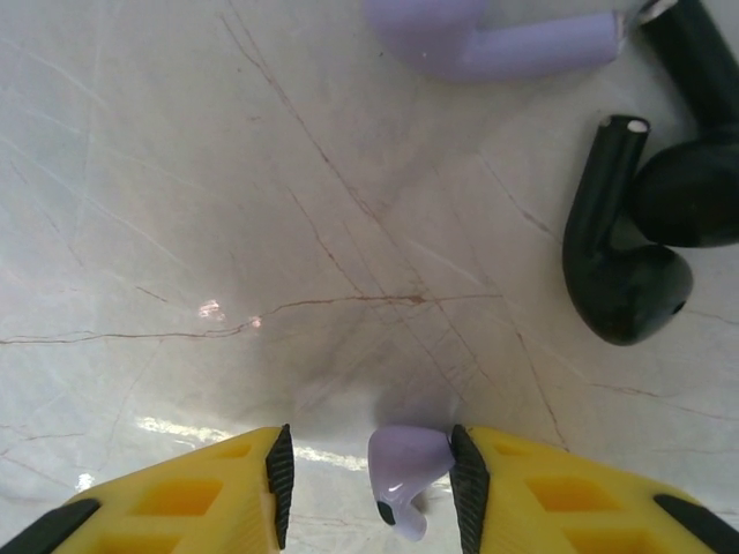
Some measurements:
Question: Could you tell me how far apart the lavender earbud @ (405, 459) and point (89, 87) really are?
Answer: 8.6 centimetres

Question: distance point (687, 238) and point (37, 72)
Answer: 10.4 centimetres

Question: Say the depth of the lavender earbud @ (405, 459).
Answer: 8.5 centimetres

